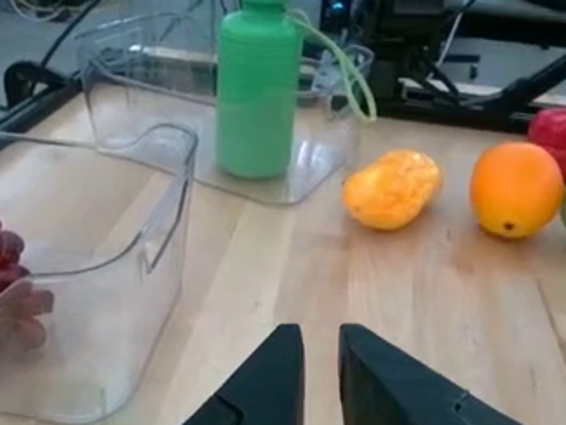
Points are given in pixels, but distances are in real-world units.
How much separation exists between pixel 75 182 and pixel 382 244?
273 millimetres

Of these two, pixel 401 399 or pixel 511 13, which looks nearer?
pixel 401 399

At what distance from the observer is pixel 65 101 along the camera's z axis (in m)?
0.639

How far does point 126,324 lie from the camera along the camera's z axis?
27.0 centimetres

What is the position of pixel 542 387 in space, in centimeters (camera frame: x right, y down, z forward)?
(15.4, 10.4, 33.3)

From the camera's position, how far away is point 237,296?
1.255 ft

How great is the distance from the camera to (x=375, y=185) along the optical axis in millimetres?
435

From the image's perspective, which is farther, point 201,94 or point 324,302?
point 201,94

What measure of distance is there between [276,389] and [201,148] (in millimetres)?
435

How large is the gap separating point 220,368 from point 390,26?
474mm

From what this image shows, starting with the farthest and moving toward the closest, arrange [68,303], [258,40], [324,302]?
[258,40], [324,302], [68,303]

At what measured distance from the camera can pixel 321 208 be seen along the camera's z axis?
0.494 meters

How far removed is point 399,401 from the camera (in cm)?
7.2

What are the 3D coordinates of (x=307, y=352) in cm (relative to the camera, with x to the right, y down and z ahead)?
(1.5, 8.6, 34.2)

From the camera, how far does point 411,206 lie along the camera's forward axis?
0.442m

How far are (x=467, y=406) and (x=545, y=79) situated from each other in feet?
2.229

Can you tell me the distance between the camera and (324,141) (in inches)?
24.01

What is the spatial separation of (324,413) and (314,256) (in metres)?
0.148

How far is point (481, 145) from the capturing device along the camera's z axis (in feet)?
2.100

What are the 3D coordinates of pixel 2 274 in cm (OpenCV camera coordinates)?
(-15.8, 3.5, 31.0)

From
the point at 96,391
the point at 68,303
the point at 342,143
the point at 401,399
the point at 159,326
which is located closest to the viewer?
the point at 401,399

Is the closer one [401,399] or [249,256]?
[401,399]

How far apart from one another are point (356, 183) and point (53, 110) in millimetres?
368
